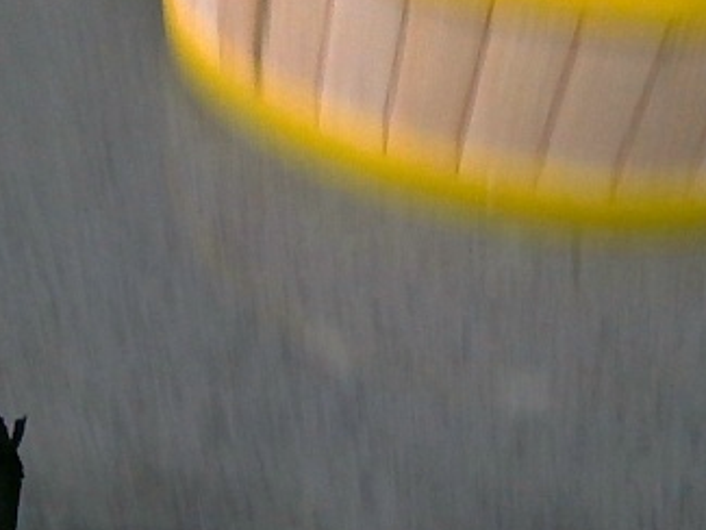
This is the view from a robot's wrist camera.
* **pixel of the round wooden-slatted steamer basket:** <557, 27>
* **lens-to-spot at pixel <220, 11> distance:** 21cm
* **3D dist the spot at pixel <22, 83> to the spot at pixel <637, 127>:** 15cm
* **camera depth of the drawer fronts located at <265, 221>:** Not found
